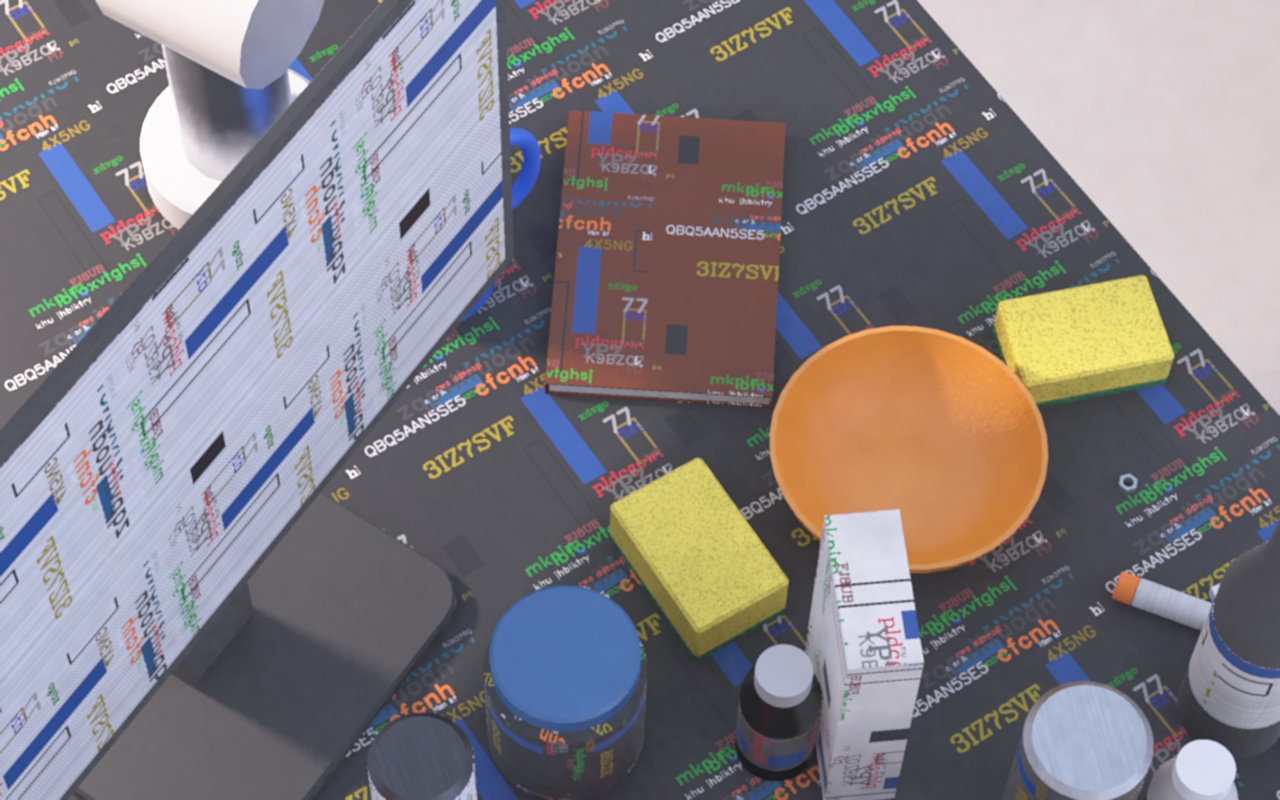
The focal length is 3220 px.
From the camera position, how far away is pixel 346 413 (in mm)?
1710

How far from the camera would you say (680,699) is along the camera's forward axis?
1.763m

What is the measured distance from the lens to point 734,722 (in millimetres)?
1757

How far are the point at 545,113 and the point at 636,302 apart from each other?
15.2 centimetres

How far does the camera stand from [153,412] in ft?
4.890

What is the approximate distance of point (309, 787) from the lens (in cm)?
172.3

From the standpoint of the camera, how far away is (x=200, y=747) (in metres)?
1.733

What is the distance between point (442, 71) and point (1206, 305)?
1.495m

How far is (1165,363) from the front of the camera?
1.844m

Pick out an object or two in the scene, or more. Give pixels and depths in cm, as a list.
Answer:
- sponge [698,559]: 176.2 cm
- jar [565,693]: 164.9 cm

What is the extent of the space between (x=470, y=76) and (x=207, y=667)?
37.0 cm

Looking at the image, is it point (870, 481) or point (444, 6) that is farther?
point (870, 481)

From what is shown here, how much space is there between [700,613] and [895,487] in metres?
0.153

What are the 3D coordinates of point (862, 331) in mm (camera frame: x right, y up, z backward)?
(126, 39, -1826)

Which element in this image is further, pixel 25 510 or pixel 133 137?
pixel 133 137

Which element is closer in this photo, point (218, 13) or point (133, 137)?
point (218, 13)

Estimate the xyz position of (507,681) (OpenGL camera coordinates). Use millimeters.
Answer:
(-68, -145, -1652)

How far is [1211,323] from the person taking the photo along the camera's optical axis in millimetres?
2933
